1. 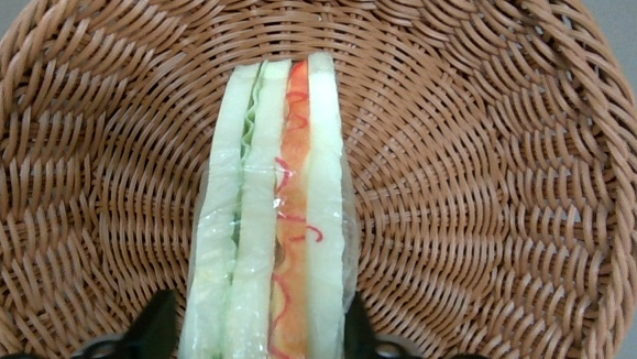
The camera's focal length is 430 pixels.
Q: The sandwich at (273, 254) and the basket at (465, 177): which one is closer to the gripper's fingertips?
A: sandwich
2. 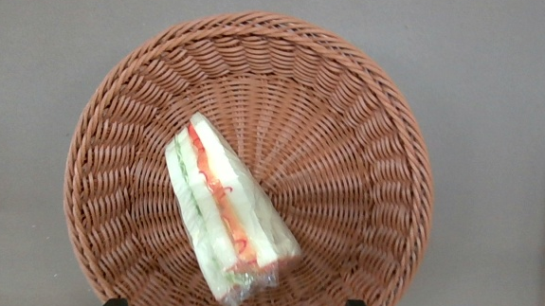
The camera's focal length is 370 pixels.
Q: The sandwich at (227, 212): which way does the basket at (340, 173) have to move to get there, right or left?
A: left
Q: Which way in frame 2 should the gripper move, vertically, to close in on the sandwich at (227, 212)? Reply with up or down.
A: up
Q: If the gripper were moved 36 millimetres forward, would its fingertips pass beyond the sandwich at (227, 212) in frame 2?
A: No.
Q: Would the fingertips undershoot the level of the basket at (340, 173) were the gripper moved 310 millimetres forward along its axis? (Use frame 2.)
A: No.
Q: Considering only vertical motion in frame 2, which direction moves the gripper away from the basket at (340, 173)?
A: down
